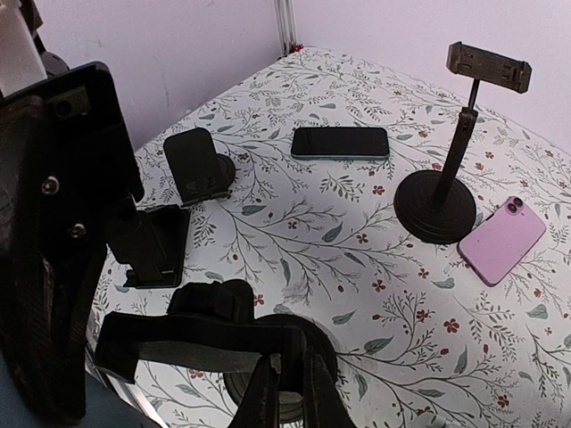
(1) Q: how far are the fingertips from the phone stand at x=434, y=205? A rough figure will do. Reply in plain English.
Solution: Distance is 316 mm.
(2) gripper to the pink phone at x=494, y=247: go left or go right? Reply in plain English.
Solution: Right, judging by the image.
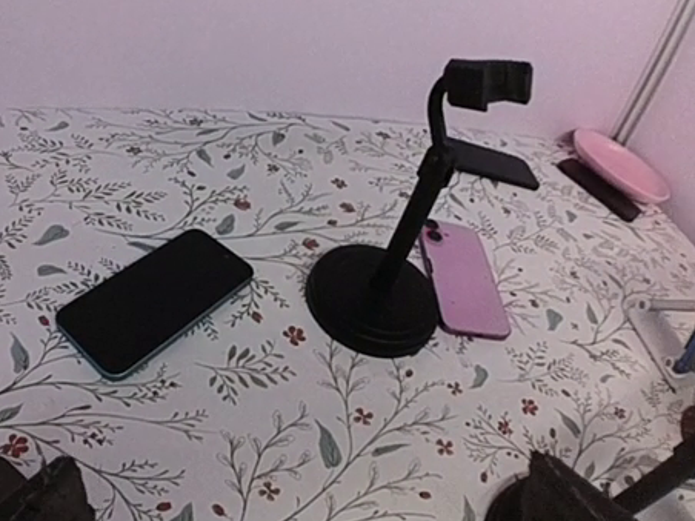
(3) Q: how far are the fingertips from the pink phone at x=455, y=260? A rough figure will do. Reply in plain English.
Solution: Distance is 417 mm.
